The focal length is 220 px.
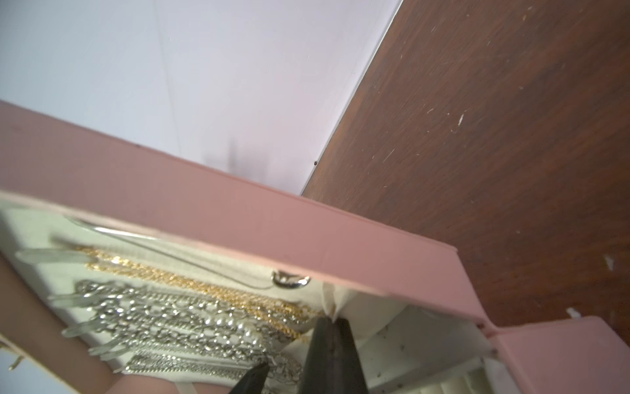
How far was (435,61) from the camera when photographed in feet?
0.688

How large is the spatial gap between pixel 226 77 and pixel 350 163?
0.268 metres

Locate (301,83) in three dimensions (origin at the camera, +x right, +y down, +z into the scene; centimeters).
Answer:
(-4.0, -19.7, 40.7)

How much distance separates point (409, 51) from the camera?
249 mm

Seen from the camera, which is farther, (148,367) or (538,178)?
(148,367)

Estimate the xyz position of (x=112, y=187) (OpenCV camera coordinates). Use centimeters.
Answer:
(-5.6, -0.2, 5.8)

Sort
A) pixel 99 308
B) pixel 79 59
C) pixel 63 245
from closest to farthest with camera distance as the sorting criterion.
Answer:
pixel 63 245 < pixel 99 308 < pixel 79 59

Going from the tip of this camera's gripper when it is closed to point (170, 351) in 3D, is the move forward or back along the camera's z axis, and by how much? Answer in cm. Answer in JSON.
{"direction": "forward", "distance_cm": 4.8}

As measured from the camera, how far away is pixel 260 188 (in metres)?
0.073

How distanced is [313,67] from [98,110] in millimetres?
436

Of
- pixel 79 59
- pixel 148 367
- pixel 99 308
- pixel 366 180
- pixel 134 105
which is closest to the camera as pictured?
pixel 99 308

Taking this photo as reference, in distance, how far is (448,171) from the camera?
0.180 m

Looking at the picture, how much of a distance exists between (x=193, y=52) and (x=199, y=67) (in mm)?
23

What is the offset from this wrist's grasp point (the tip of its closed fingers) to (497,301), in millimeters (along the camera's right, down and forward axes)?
(107, 9, 40)

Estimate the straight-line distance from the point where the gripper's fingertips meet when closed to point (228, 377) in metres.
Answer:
0.125

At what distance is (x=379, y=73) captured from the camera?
300mm

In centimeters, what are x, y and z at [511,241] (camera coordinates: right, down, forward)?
(11.4, 2.5, 13.4)

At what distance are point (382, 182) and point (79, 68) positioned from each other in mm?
528

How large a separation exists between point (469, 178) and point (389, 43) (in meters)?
0.214

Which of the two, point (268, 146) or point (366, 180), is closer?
point (366, 180)

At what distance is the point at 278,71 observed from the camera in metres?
0.387

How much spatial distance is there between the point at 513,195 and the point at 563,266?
0.042 metres

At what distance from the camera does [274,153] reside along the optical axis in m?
0.555

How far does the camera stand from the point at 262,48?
1.170ft

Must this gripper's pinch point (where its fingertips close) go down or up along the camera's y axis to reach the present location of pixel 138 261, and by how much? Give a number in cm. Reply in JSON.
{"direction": "up", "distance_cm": 2.5}

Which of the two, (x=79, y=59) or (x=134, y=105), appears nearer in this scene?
(x=79, y=59)

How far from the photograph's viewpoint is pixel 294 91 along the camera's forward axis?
0.420m
